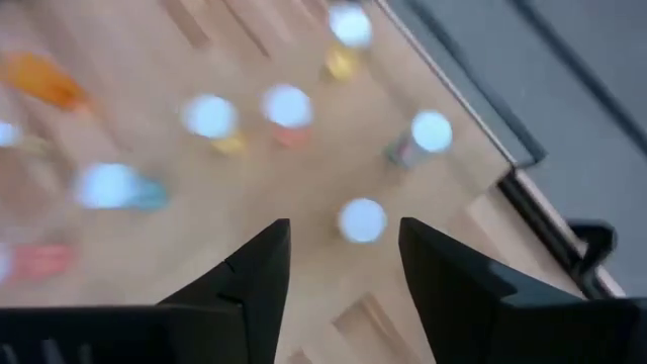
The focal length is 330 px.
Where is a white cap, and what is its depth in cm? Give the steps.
Location: (362, 216)
Edges: (339, 220), (386, 220)
Span in the image = 386 - 339 = 47 px
Actual span ~ 2.9 cm
Depth = focal length * actual span / span in the image = 330 * 2.9 / 47 = 20.4 cm
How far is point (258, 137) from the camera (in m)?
0.265
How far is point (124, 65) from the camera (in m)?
0.414
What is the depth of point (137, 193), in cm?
20.4
